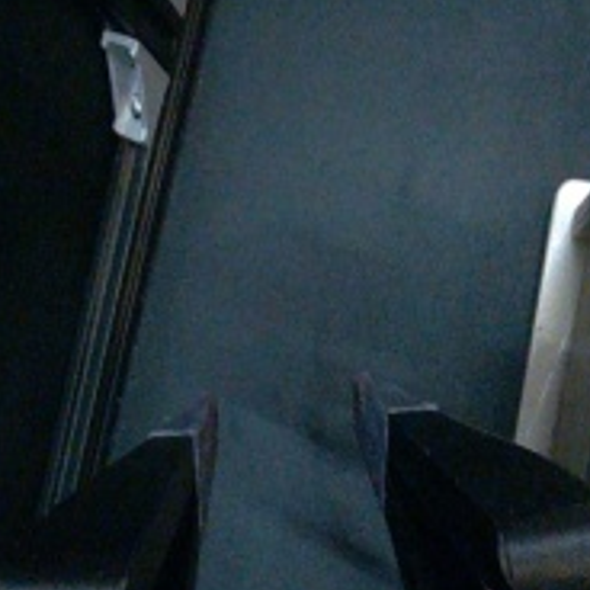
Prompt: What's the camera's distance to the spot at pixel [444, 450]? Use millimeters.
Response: 97 mm or so.

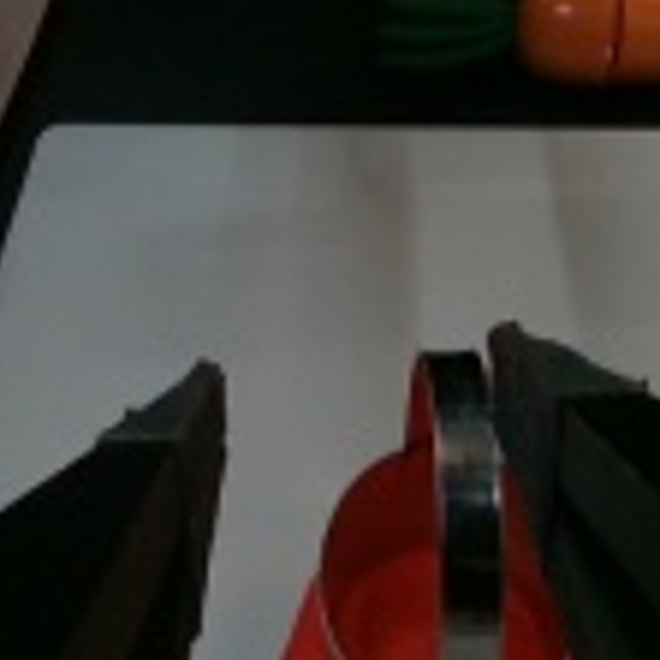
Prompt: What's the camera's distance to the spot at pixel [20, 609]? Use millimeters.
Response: 83 mm or so.

